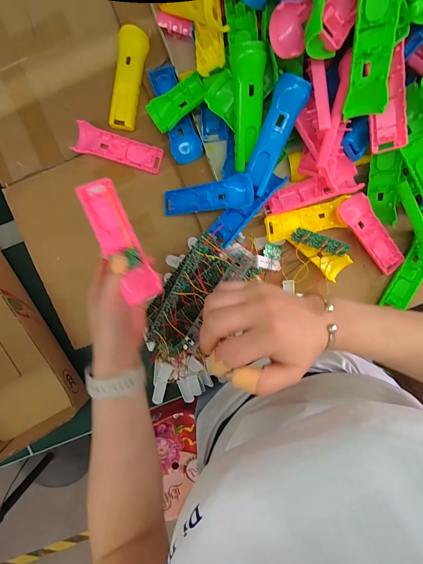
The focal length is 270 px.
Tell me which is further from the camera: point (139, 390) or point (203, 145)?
point (203, 145)

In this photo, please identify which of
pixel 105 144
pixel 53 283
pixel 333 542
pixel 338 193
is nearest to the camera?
pixel 333 542

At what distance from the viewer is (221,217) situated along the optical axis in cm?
43.7

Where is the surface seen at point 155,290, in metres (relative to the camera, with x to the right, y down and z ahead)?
(-0.071, 0.010, 0.333)

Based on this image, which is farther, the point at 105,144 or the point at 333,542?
the point at 105,144

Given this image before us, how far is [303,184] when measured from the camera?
44.1 cm

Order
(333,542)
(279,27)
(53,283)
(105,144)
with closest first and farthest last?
(333,542), (279,27), (105,144), (53,283)

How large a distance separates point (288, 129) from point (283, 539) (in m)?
0.431

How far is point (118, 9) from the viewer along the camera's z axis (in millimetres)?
436

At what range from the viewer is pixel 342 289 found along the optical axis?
493 mm

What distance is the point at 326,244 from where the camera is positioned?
0.443m

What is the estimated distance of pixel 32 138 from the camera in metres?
0.465

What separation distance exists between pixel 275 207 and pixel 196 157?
0.515ft

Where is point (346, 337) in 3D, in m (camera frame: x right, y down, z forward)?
(0.124, 0.051, 0.244)

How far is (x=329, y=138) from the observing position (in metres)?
0.359

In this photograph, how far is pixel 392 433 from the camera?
0.165 m

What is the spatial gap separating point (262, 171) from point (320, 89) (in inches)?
4.68

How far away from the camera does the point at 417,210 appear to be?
0.416 meters

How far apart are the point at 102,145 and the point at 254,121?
260 mm

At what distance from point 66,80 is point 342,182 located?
1.679ft

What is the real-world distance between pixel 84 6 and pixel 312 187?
0.497 m

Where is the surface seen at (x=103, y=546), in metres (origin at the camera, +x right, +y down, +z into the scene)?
(-0.110, 0.270, 0.271)

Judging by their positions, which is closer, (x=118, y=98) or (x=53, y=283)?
(x=118, y=98)
